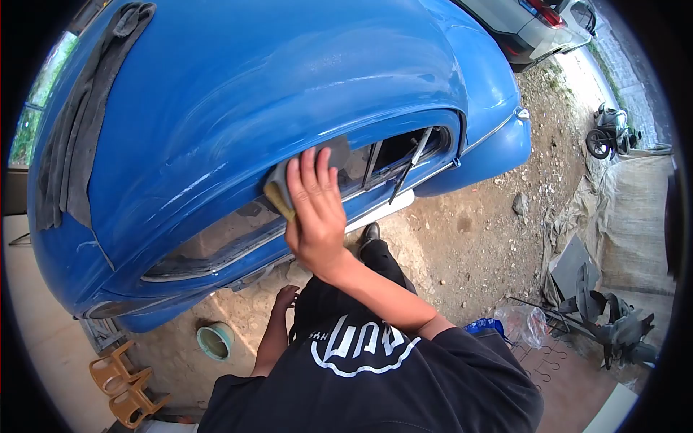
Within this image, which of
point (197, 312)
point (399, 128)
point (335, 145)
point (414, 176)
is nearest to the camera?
point (335, 145)

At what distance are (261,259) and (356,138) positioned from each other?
49.0 centimetres

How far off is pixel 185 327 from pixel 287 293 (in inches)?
61.28

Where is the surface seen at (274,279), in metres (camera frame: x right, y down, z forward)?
(-0.484, 0.373, 1.453)

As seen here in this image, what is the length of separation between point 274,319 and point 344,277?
35.0cm

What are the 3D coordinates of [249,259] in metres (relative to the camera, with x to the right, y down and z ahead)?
(-0.264, 0.095, 0.576)

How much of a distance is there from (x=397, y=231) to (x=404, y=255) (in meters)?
0.177

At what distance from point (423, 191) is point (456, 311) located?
3.435 feet

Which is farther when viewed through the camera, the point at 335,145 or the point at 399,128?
the point at 399,128

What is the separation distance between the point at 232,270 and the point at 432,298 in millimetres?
1447

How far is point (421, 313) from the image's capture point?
34.0cm

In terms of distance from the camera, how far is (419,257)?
59.71 inches

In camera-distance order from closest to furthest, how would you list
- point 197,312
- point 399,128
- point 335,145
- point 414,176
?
point 335,145, point 399,128, point 414,176, point 197,312

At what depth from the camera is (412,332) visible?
33.8cm

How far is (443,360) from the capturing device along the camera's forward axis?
22.1 centimetres

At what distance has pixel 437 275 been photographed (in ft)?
5.097

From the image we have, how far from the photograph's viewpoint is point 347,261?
1.004ft

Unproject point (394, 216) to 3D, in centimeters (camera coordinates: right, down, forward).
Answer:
(34.5, -5.8, 151.3)

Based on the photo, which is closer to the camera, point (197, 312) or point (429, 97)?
point (429, 97)

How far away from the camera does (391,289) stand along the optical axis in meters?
0.336

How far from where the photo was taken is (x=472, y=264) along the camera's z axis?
1.575 metres

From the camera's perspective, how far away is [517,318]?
4.302ft
